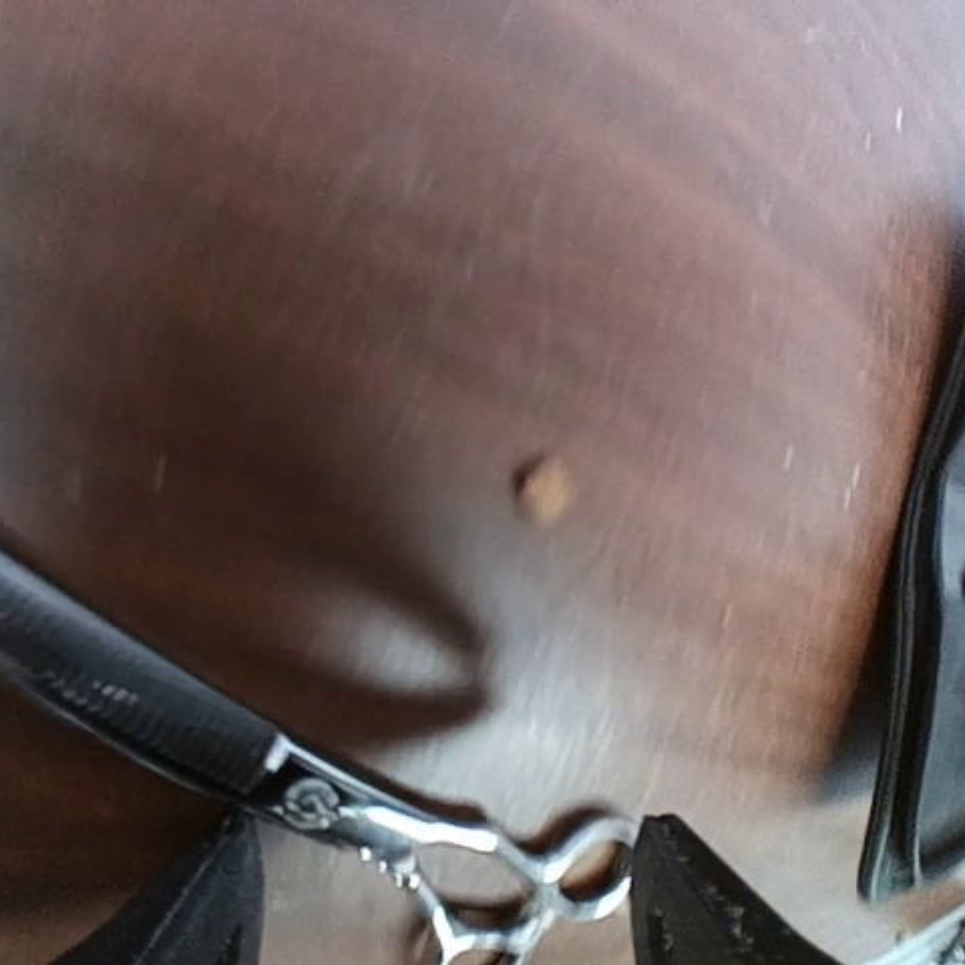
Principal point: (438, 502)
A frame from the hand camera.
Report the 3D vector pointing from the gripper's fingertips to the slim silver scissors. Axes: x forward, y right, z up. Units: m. (-0.015, -0.050, 0.033)
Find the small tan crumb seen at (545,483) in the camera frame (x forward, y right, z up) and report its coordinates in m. (0.103, 0.016, 0.003)
